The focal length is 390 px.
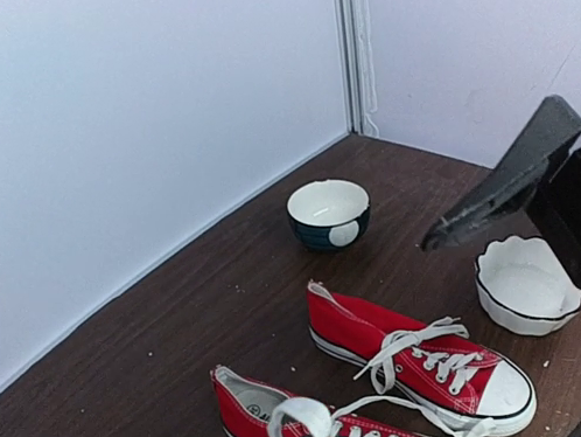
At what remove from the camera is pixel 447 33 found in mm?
649

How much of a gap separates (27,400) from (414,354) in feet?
1.563

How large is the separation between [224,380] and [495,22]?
0.687 meters

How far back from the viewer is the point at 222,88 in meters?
0.612

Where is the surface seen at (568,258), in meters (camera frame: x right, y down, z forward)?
(0.131, 0.017, 0.152)

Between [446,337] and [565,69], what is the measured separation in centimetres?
51.4

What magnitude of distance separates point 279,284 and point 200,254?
150 mm

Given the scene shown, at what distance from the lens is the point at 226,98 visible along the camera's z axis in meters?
0.624

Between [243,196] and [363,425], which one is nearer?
[363,425]

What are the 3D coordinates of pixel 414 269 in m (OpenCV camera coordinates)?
(0.159, 0.064, 0.482)

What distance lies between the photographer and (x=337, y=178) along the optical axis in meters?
0.696

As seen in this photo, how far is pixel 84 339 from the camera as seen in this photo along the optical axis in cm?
47.3

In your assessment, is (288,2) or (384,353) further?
(288,2)

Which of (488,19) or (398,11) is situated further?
(398,11)

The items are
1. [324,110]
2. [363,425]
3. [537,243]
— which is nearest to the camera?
[363,425]

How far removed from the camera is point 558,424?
27.3 centimetres

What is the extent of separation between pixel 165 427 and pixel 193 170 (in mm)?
389

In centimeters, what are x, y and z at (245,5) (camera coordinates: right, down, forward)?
(-7.9, -35.4, 59.0)

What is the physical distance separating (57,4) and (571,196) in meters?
0.545

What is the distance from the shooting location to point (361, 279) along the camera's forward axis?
485 mm

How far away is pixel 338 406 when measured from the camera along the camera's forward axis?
0.348 metres

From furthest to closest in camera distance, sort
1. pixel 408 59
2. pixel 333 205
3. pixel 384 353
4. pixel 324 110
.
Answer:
pixel 324 110
pixel 408 59
pixel 333 205
pixel 384 353

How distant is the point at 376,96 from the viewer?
84.6 cm
